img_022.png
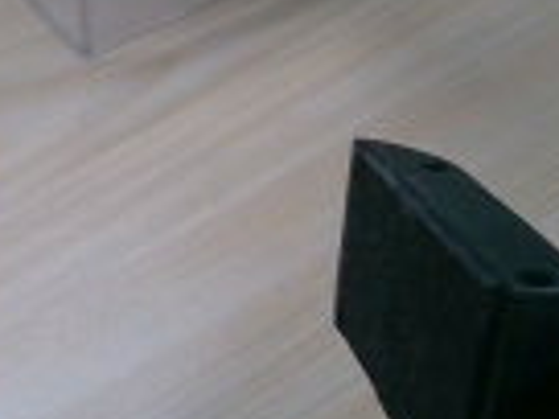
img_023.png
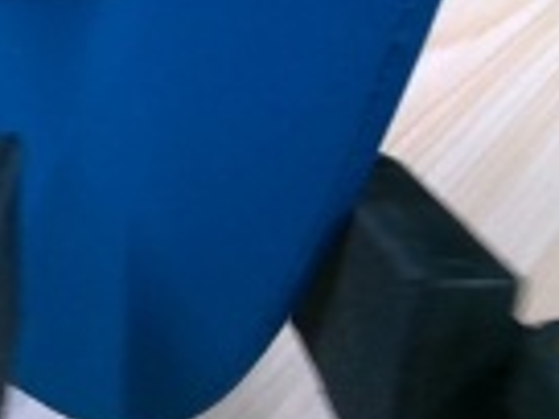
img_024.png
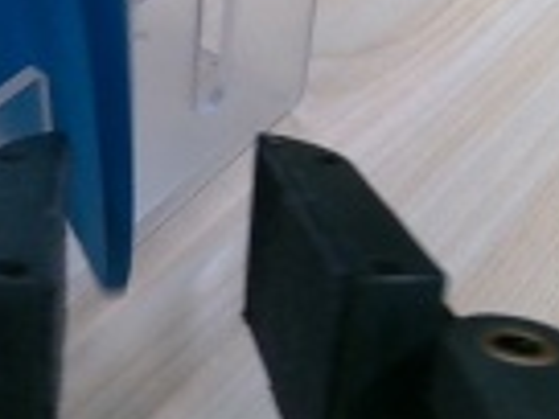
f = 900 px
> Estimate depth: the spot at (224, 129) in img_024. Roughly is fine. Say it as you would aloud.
Eight inches
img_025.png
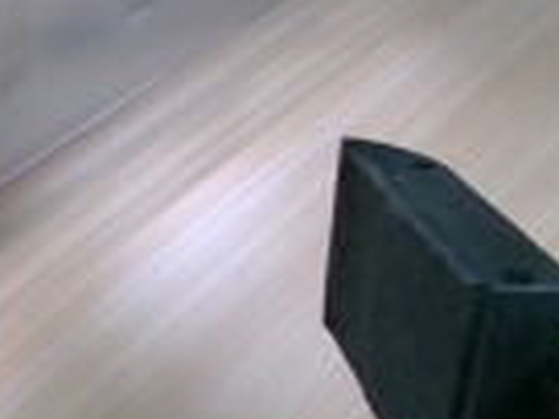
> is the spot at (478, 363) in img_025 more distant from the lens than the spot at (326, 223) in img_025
Nope
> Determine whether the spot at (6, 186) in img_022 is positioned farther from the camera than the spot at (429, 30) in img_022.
Nope
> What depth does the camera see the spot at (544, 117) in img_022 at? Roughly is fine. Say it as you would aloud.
Ten inches
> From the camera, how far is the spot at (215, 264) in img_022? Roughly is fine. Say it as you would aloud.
Eight inches
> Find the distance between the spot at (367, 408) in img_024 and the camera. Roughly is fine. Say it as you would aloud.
Three inches
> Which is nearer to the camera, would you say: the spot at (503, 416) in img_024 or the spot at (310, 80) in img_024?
The spot at (503, 416) in img_024
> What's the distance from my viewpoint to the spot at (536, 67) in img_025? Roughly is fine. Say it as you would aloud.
Ten inches
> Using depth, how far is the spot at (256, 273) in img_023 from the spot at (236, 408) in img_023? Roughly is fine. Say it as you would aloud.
Four inches
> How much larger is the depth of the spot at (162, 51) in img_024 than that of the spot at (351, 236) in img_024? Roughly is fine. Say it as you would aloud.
Three inches
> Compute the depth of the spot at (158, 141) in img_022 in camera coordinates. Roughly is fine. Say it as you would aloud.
Nine inches
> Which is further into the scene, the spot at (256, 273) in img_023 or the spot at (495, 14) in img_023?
The spot at (495, 14) in img_023
